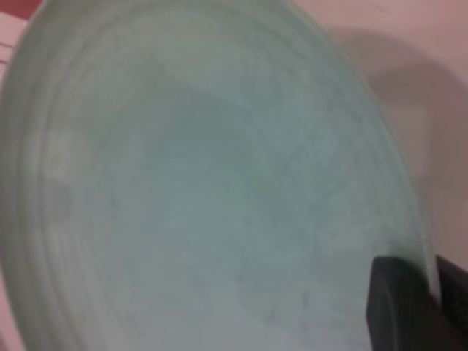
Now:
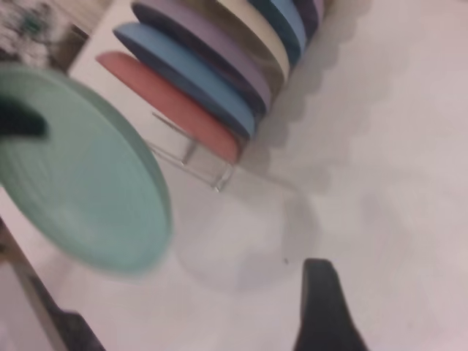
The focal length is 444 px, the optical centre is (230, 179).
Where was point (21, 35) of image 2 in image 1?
out of view
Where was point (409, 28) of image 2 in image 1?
out of view
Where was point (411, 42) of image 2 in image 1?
out of view
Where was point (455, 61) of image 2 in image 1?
out of view
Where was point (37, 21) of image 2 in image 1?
out of view
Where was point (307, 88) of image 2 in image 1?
out of view
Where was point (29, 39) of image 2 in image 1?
out of view
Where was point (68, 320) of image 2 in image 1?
out of view
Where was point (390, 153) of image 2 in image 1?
out of view
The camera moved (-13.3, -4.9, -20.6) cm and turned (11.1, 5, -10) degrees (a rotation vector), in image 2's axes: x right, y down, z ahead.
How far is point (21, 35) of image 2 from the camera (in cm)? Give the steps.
In image 1: out of view, so can't triangulate
Depth ≈ 236.1 cm
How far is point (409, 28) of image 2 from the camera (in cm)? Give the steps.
In image 1: out of view, so can't triangulate
Depth ≈ 48.6 cm
